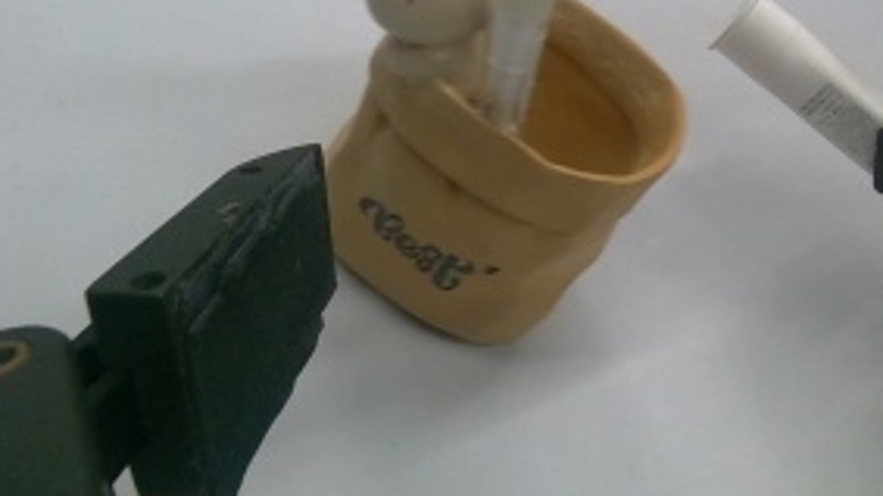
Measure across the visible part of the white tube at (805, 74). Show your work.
Real size: about 5.9 cm
Edge pixels: (738, 19), (875, 131)
Apparent size = sqrt((875 - 738)^2 + (131 - 19)^2) = 177 px
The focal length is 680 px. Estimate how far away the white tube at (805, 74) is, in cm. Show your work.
Distance from the camera = focal length * real size / apparent size = 680 * 5.9 / 177 = 22.7 cm
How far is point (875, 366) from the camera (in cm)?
25.6
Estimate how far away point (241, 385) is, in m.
0.07
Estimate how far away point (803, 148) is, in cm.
34.2
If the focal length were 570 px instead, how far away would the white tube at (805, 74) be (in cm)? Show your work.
Distance from the camera = focal length * real size / apparent size = 570 * 5.9 / 177 = 19.0 cm
